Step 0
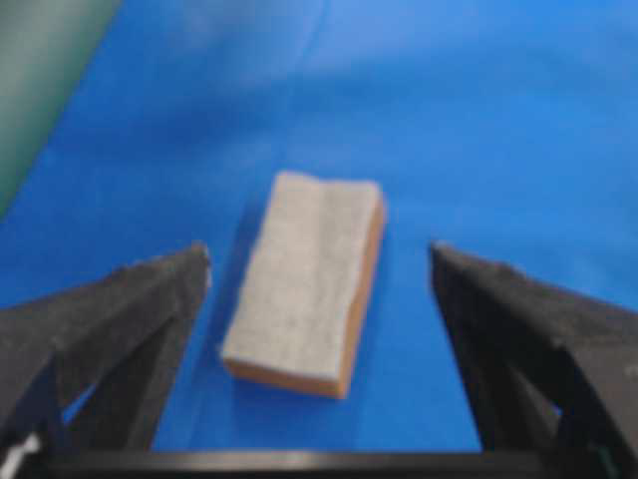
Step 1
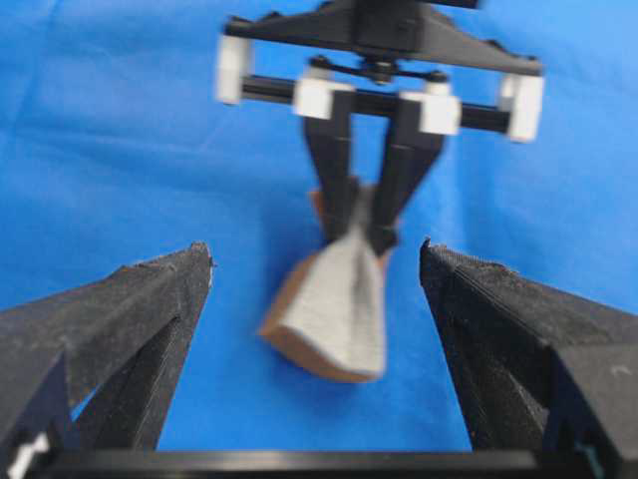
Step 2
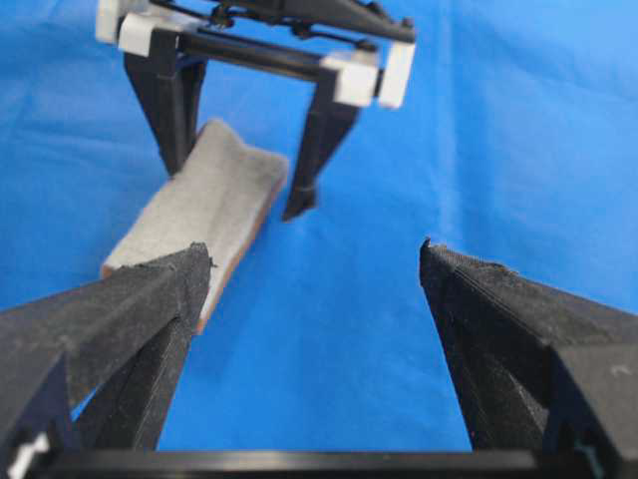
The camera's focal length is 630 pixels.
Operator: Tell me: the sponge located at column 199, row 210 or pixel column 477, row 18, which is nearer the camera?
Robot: sponge located at column 199, row 210
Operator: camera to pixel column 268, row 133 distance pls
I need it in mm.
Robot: 392
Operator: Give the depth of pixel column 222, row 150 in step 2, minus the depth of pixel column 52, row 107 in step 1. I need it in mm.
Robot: -54
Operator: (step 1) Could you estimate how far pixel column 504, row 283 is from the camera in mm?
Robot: 124
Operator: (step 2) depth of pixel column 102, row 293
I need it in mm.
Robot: 120
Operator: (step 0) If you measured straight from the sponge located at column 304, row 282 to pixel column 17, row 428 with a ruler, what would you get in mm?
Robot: 194
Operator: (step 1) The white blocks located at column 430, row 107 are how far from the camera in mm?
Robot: 270
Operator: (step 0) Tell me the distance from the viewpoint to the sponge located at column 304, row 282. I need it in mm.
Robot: 279
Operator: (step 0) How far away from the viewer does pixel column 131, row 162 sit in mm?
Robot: 382
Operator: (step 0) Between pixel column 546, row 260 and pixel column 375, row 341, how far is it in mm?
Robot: 93
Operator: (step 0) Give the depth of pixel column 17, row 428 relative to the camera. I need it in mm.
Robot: 89
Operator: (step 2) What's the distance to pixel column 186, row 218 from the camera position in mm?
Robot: 309
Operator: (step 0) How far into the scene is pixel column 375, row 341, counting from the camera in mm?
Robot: 300
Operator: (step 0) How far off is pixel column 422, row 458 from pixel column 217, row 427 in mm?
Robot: 218
